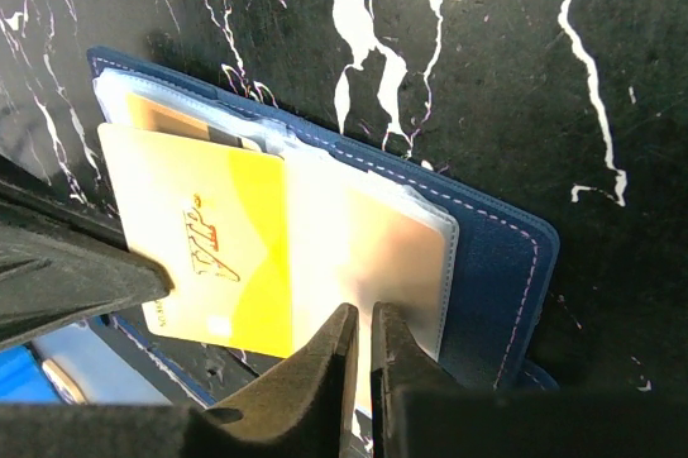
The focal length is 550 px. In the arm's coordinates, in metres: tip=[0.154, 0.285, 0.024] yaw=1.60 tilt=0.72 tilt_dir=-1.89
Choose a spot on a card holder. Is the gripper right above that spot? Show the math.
Card holder: at (507, 241)
Spot straight below the gripper: (390, 292)
Error right in the image ~ 0.035 m
Error up in the image ~ 0.035 m
Image right, in the arm's axes = (cos(yaw), sin(yaw)) = (cos(1.60), sin(1.60)) = (-0.029, 1.000)
Image up, in the arm's axes = (-sin(yaw), cos(yaw)) = (-1.000, -0.029)
Move = error right * image right + error up * image up = 0.035 * (-0.029, 1.000) + 0.035 * (-1.000, -0.029) = (-0.036, 0.034) m
Goal = tip + move = (0.154, 0.285) + (-0.036, 0.034) = (0.118, 0.319) m
Length of the move = sqrt((-0.036)**2 + 0.034**2) = 0.050 m
Lined up (within 0.02 m)? 0.050 >= 0.02, so no
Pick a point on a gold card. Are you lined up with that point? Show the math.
Gold card: at (199, 190)
Spot straight below the gripper: (390, 292)
Error right in the image ~ -0.056 m
Error up in the image ~ 0.021 m
Image right, in the arm's axes = (cos(yaw), sin(yaw)) = (cos(1.60), sin(1.60)) = (-0.029, 1.000)
Image up, in the arm's axes = (-sin(yaw), cos(yaw)) = (-1.000, -0.029)
Move = error right * image right + error up * image up = -0.056 * (-0.029, 1.000) + 0.021 * (-1.000, -0.029) = (-0.019, -0.057) m
Goal = tip + move = (0.154, 0.285) + (-0.019, -0.057) = (0.135, 0.228) m
Length of the move = sqrt((-0.019)**2 + (-0.057)**2) = 0.060 m
Lined up (within 0.02 m)? 0.060 >= 0.02, so no
